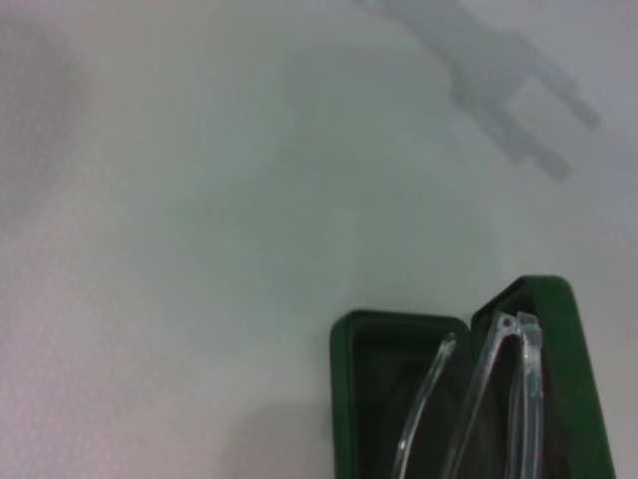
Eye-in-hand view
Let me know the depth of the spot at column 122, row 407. 8.1 inches.
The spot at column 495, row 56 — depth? 14.6 inches.
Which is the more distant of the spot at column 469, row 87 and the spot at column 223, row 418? The spot at column 469, row 87 is further away.
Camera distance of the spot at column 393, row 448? The camera is 9.1 inches from the spot at column 393, row 448.
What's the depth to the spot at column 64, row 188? Around 8.9 inches.
